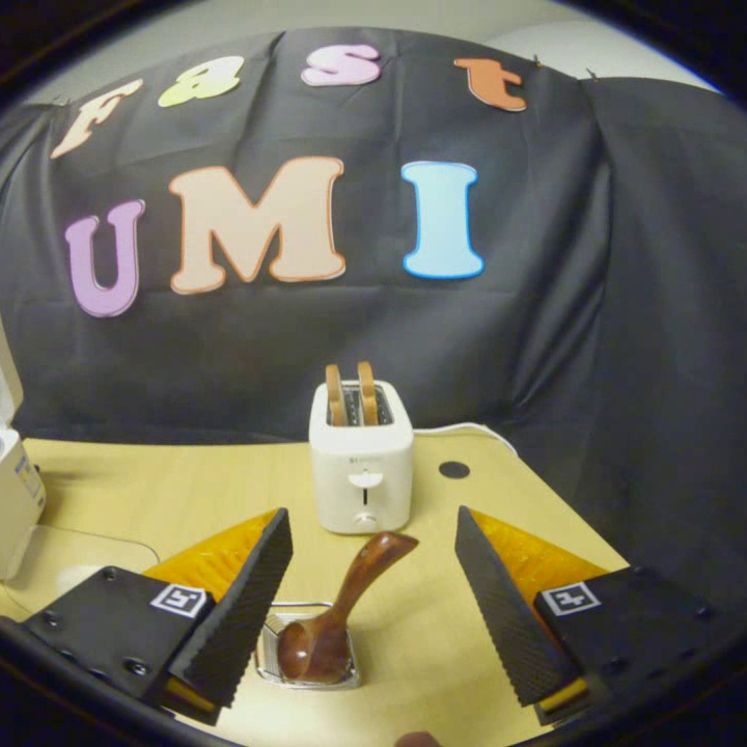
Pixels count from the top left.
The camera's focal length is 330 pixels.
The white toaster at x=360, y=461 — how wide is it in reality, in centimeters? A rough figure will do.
The white toaster at x=360, y=461 has a width of 11 centimeters.
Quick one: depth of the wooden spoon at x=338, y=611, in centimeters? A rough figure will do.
From where the picture was taken, the wooden spoon at x=338, y=611 is about 19 centimeters away.
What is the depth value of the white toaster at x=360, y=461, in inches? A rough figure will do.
The white toaster at x=360, y=461 appears at a camera distance of 14 inches.
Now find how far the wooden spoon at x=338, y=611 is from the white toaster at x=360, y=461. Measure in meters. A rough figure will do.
The estimated distance from the wooden spoon at x=338, y=611 to the white toaster at x=360, y=461 is 0.19 meters.
